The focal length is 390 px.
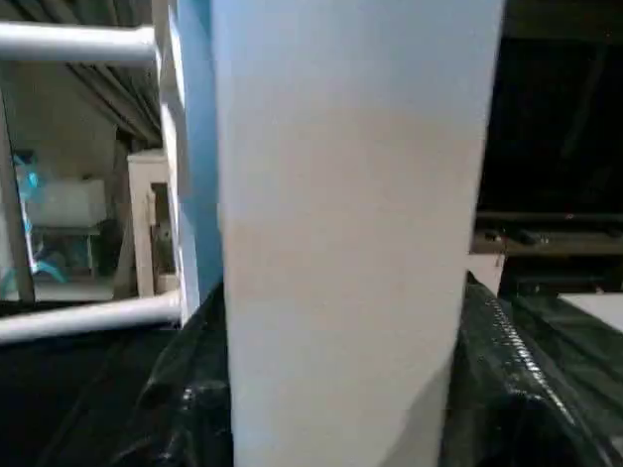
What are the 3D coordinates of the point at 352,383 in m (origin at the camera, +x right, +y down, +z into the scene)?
(0.007, 0.027, 0.070)

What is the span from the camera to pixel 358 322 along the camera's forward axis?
0.067m

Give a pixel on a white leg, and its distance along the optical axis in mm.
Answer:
[340, 195], 61 mm

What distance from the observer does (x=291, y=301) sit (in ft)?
0.215

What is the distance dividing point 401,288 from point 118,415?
39.7 centimetres

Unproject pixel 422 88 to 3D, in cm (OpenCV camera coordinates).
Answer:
(1.6, -2.1, 5.7)

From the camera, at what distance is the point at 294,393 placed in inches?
2.76

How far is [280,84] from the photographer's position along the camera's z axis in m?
0.057

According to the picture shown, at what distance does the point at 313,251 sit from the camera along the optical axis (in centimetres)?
6.3

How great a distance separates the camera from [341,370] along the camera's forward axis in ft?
0.227

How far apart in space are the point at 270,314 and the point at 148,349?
474 mm

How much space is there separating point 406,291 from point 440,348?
13 millimetres

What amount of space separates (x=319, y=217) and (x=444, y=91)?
0.026m

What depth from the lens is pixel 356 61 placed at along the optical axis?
0.056m

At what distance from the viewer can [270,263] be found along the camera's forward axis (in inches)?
2.51
